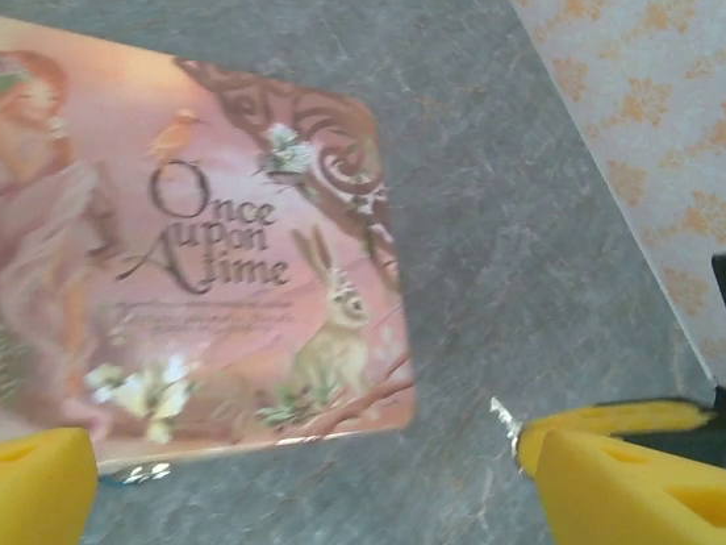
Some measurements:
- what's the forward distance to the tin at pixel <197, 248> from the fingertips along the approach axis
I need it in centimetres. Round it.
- 13 centimetres
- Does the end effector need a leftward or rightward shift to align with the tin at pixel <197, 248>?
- Left
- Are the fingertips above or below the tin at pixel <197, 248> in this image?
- Below
